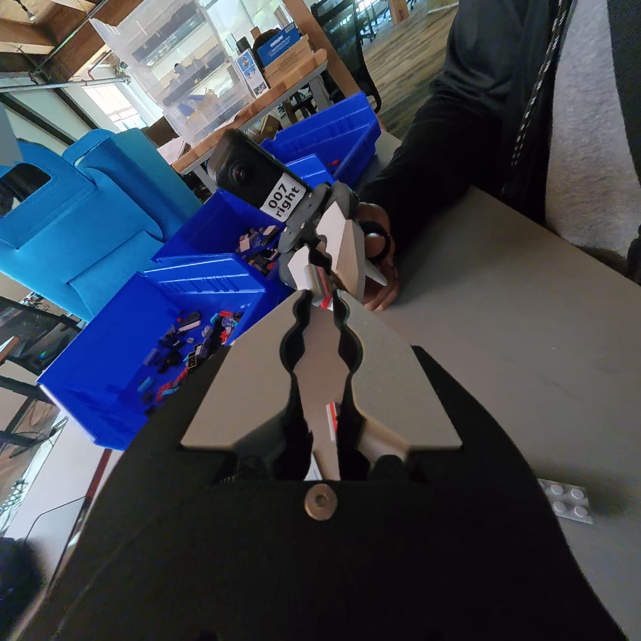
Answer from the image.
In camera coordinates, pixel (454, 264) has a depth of 28.3 centimeters.
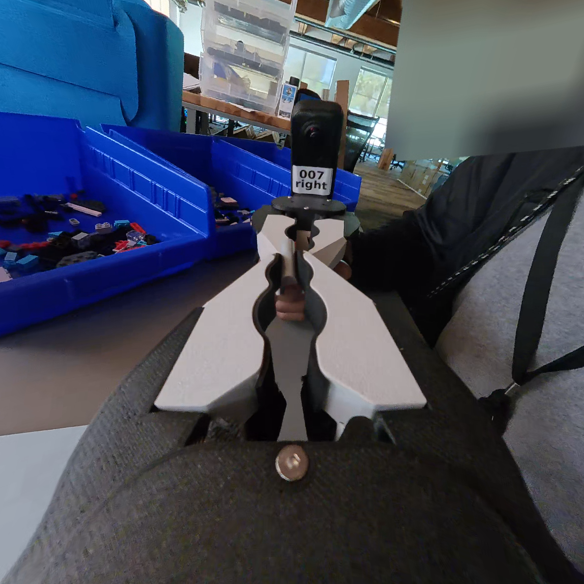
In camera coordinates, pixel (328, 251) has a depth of 17.4 centimeters.
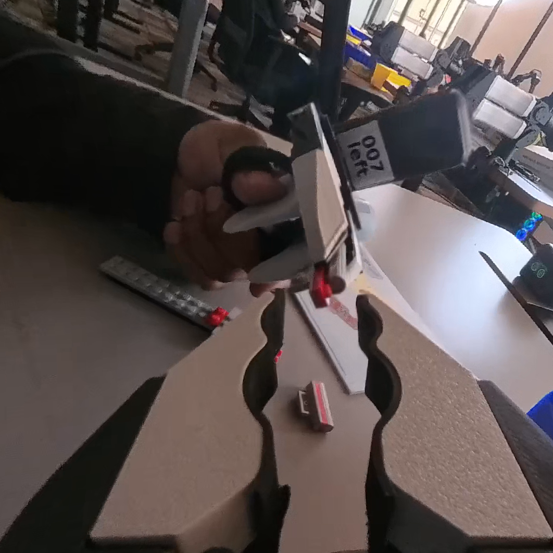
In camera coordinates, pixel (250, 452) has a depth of 7.4 centimeters.
